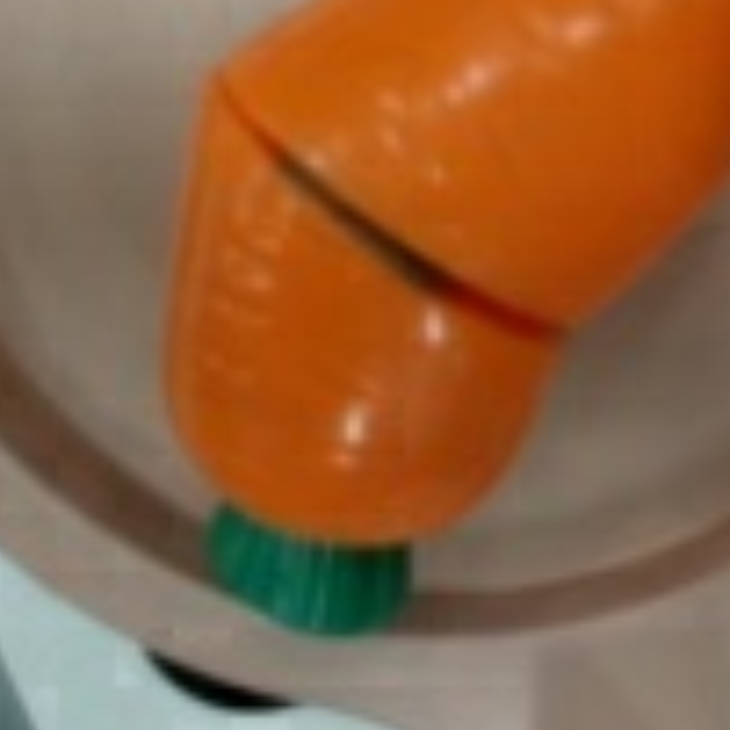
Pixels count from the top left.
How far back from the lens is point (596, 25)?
That's 3.0 inches.

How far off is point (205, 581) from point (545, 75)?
Somewhere around 2.7 inches.

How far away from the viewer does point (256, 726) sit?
That's 5.8 inches.

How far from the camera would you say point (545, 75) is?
I'd estimate 3.0 inches.

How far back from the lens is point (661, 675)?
About 4.5 inches from the camera.

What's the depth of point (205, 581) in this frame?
Approximately 4.7 inches.

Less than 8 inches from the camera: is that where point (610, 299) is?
yes

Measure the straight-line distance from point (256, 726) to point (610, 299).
I get 3.5 inches.

